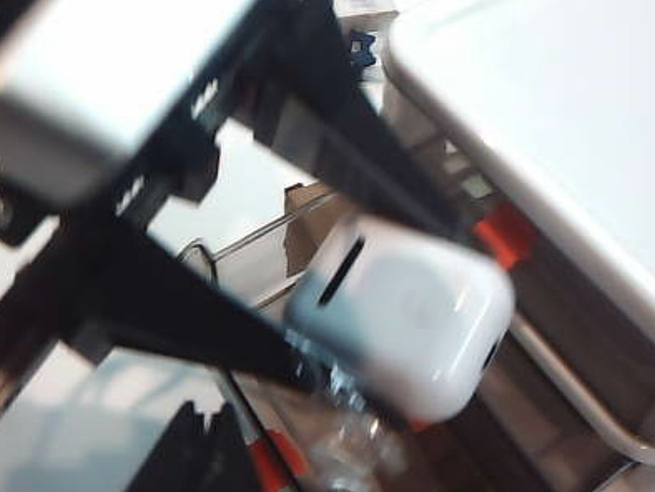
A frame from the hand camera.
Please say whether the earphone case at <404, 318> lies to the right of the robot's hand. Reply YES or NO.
YES

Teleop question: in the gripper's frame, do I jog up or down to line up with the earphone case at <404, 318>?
down

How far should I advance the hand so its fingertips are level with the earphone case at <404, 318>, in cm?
6.9 centimetres

